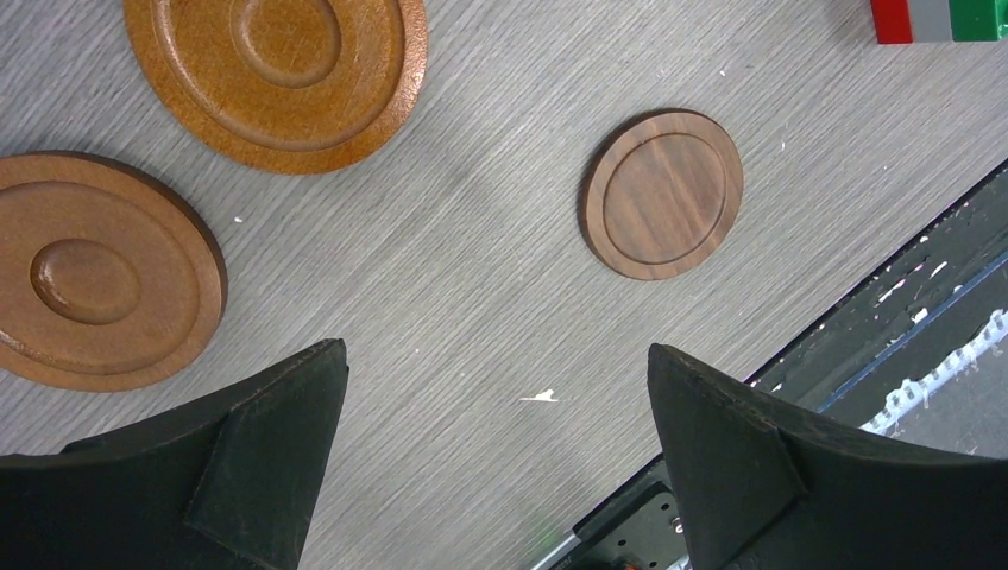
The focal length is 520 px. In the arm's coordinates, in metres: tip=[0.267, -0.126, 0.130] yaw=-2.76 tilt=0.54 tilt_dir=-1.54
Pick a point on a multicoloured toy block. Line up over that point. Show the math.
Multicoloured toy block: pixel (943, 26)
Going straight down, the gripper lands at: (451, 241)
Gap right in the image ≈ 0.223 m
Gap up in the image ≈ 0.097 m
Image right, in the arm's axes = (cos(yaw), sin(yaw)) = (cos(-2.76), sin(-2.76)) = (-0.928, -0.372)
Image up, in the arm's axes = (-sin(yaw), cos(yaw)) = (0.372, -0.928)
Move = gap right × image right + gap up × image up = 0.223 × (-0.928, -0.372) + 0.097 × (0.372, -0.928) = (-0.171, -0.173) m
New position = tip + move = (0.267, -0.126) + (-0.171, -0.173) = (0.096, -0.299) m
Distance to move = √((-0.171)² + (-0.173)²) = 0.243 m
Lined up before moving (within 0.02 m)? 0.243 ≥ 0.02, so no
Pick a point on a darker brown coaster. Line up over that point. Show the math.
Darker brown coaster: pixel (113, 279)
Going straight down, the gripper lands at: (451, 241)
Gap right in the image ≈ -0.151 m
Gap up in the image ≈ -0.006 m
Image right, in the arm's axes = (cos(yaw), sin(yaw)) = (cos(-2.76), sin(-2.76)) = (-0.928, -0.372)
Image up, in the arm's axes = (-sin(yaw), cos(yaw)) = (0.372, -0.928)
Move = gap right × image right + gap up × image up = -0.151 × (-0.928, -0.372) + (-0.006) × (0.372, -0.928) = (0.138, 0.062) m
New position = tip + move = (0.267, -0.126) + (0.138, 0.062) = (0.405, -0.064) m
Distance to move = √(0.138² + 0.062²) = 0.151 m
Lined up before moving (within 0.02 m)? 0.151 ≥ 0.02, so no
